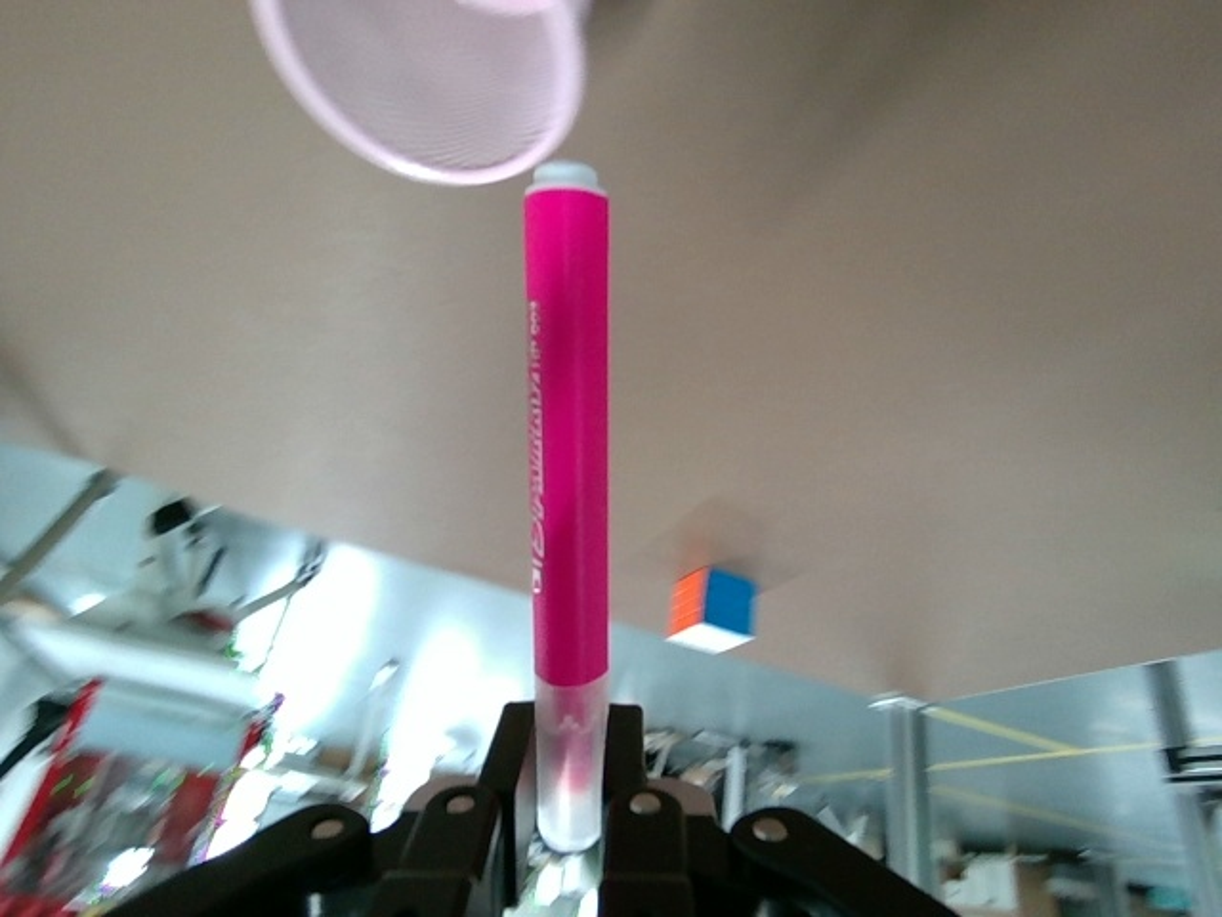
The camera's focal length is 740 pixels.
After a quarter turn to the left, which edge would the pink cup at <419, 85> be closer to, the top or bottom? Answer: Bottom
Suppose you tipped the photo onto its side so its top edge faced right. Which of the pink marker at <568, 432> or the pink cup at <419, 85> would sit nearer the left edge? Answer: The pink marker
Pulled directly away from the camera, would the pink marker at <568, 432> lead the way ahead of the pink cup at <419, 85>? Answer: No
